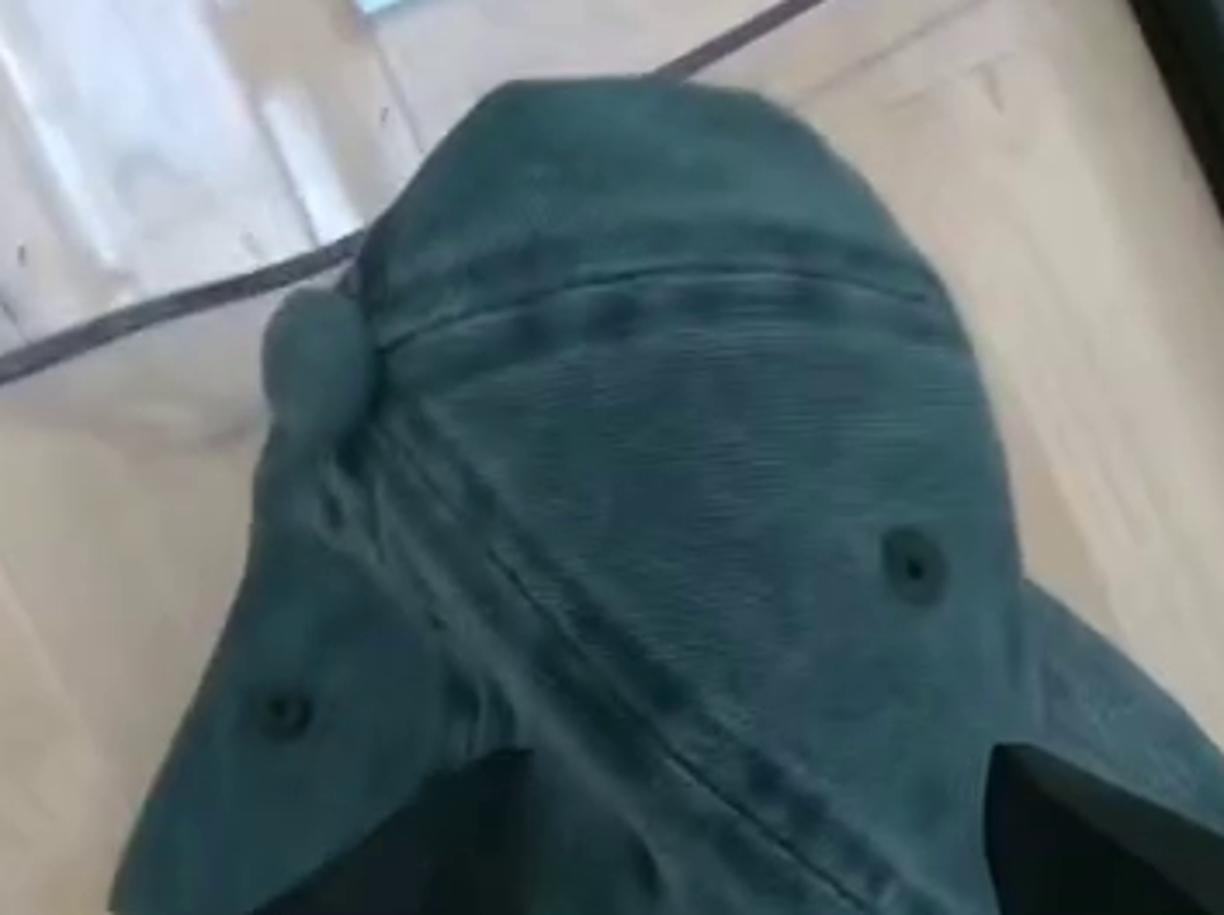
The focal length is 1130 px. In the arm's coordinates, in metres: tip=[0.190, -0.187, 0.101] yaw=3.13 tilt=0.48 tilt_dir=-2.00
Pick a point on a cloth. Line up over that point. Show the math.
Cloth: at (636, 542)
Where the gripper would land: (749, 787)
Error right in the picture ~ -0.012 m
Error up in the picture ~ 0.024 m
Picture right, in the arm's axes = (cos(yaw), sin(yaw)) = (cos(3.13), sin(3.13)) = (-1.000, 0.012)
Picture up, in the arm's axes = (-sin(yaw), cos(yaw)) = (-0.012, -1.000)
Move = error right * picture right + error up * picture up = -0.012 * (-1.000, 0.012) + 0.024 * (-0.012, -1.000) = (0.012, -0.024) m
New position = tip + move = (0.190, -0.187) + (0.012, -0.024) = (0.202, -0.211) m
Length of the move = sqrt(0.012**2 + (-0.024)**2) = 0.027 m
Lined up to begin with (within 0.02 m)? 0.027 >= 0.02, so no
